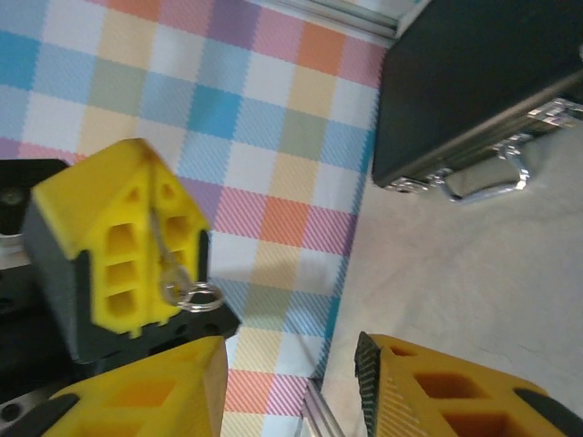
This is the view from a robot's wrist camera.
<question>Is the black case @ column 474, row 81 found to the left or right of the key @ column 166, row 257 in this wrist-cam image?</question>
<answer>right</answer>
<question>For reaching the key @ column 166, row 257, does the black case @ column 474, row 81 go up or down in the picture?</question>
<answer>down</answer>
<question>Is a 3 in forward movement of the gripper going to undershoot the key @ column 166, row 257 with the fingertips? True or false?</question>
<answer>false</answer>
